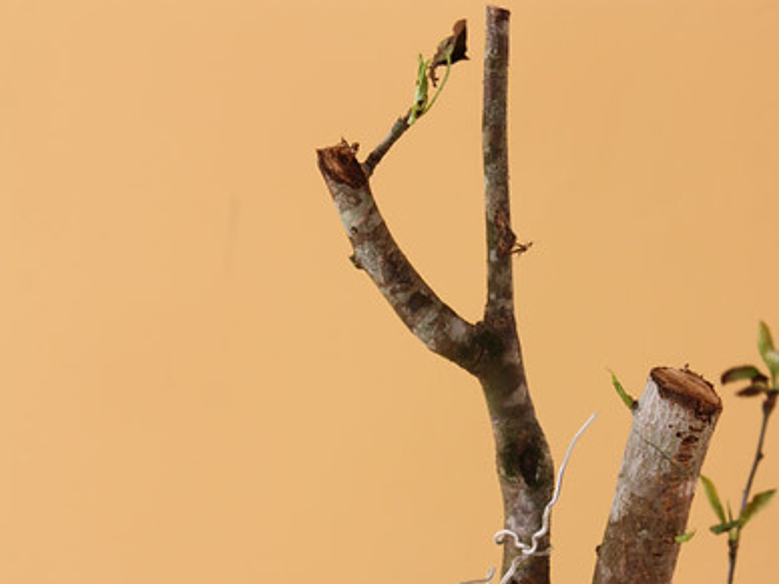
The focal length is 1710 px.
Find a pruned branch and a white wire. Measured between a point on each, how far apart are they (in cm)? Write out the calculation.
Pruned branch: at (498, 167), depth ≈ 74.2 cm
White wire: at (537, 534), depth ≈ 73.8 cm
Difference in the image plane ≈ 16.0 cm
Depth difference = 74.2 - 73.8 = 0.4 cm
Total distance = √(difference in the image plane² + depth difference²) = √(16.0² + 0.4²) = 16.0 cm
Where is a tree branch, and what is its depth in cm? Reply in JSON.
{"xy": [508, 380], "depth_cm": 73.7}
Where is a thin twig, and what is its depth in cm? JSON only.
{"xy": [739, 530], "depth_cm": 61.5}
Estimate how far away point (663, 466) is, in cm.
69.4
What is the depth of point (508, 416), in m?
0.743
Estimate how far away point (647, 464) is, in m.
0.698
